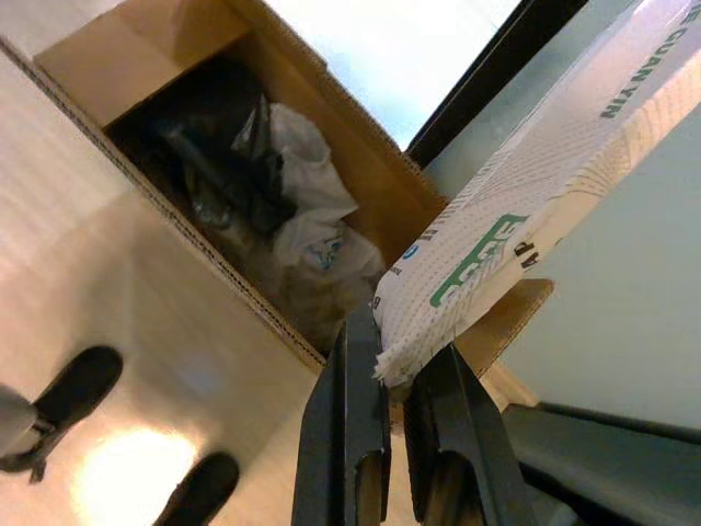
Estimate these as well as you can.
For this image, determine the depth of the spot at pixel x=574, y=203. 6.8 cm
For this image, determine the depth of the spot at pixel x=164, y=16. 41.5 cm
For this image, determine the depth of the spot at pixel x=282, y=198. 52.8 cm
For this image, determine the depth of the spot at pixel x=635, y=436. 53.9 cm
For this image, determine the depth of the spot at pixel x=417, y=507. 7.6 cm
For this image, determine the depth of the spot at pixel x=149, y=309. 65.6 cm
